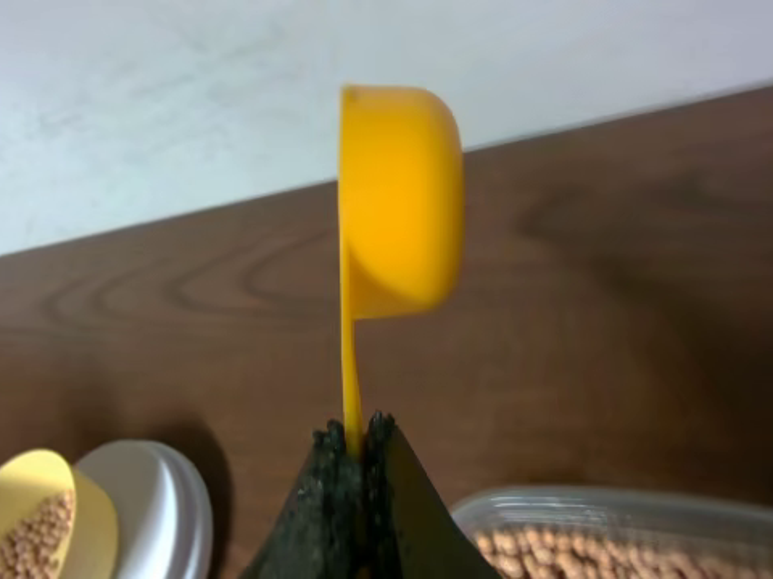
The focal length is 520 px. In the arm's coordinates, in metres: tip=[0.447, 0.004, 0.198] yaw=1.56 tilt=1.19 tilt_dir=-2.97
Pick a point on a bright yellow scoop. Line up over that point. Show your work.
Bright yellow scoop: pixel (401, 163)
Going straight down, the gripper lands: below the picture
Gap right in the picture: about 0.021 m
Gap up in the picture: about 0.062 m
Picture right, in the arm's axes = (cos(yaw), sin(yaw)) = (cos(1.56), sin(1.56)) = (0.011, 1.000)
Picture up, in the arm's axes = (-sin(yaw), cos(yaw)) = (-1.000, 0.011)
Move = gap right * picture right + gap up * picture up = 0.021 * (0.011, 1.000) + 0.062 * (-1.000, 0.011) = (-0.062, 0.022) m
Target = tip + move = (0.447, 0.004) + (-0.062, 0.022) = (0.385, 0.026) m
Distance to move = sqrt((-0.062)^2 + 0.022^2) = 0.066 m
Already lined up (within 0.02 m)? 0.066 >= 0.02, so no
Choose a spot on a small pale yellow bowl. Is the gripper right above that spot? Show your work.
Small pale yellow bowl: pixel (36, 475)
Going straight down, the gripper lands: below the picture
Gap right in the picture: about -0.275 m
Gap up in the picture: about 0.091 m
Picture right, in the arm's axes = (cos(yaw), sin(yaw)) = (cos(1.56), sin(1.56)) = (0.011, 1.000)
Picture up, in the arm's axes = (-sin(yaw), cos(yaw)) = (-1.000, 0.011)
Move = gap right * picture right + gap up * picture up = -0.275 * (0.011, 1.000) + 0.091 * (-1.000, 0.011) = (-0.094, -0.274) m
Target = tip + move = (0.447, 0.004) + (-0.094, -0.274) = (0.353, -0.270) m
Distance to move = sqrt((-0.094)^2 + (-0.274)^2) = 0.290 m
Lined up (within 0.02 m)? 0.290 >= 0.02, so no
